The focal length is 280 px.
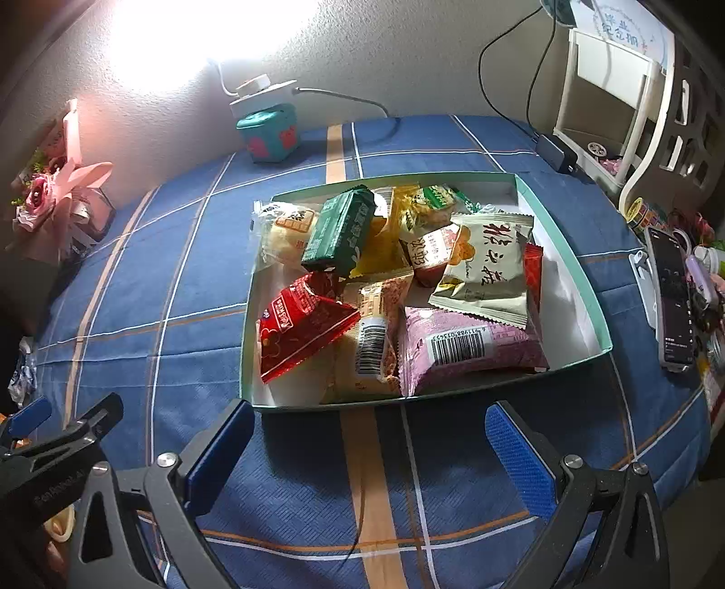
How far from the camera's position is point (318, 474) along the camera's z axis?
17.3cm

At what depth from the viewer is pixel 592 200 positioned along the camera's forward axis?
0.287 metres

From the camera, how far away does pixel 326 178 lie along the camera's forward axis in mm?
332

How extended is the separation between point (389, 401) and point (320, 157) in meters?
0.370

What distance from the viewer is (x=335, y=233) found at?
0.193 m

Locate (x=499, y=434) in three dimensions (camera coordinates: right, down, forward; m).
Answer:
(0.051, 0.045, 0.092)

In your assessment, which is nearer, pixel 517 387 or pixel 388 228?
pixel 517 387

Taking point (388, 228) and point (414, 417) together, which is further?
point (388, 228)

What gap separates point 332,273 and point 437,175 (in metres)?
0.184

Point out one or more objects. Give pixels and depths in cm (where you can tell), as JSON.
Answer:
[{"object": "clear-wrapped pastry", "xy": [283, 236]}, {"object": "cream packet", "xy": [487, 267], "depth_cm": 17.0}, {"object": "blue checked tablecloth", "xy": [150, 290], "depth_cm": 28.2}, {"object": "pink packet", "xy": [471, 349], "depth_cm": 15.7}, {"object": "red packet", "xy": [304, 326], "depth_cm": 16.5}, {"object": "dark green packet", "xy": [340, 234], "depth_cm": 19.1}]

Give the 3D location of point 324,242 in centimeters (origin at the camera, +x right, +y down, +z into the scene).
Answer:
(-3.2, -5.7, 19.9)

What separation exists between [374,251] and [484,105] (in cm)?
48.5

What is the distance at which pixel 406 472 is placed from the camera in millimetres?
168

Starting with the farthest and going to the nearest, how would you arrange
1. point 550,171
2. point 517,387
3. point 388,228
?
point 550,171 > point 388,228 > point 517,387

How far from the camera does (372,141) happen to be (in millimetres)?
381

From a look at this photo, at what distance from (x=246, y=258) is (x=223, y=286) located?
0.041m

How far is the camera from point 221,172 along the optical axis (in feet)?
1.317

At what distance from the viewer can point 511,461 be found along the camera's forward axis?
81mm
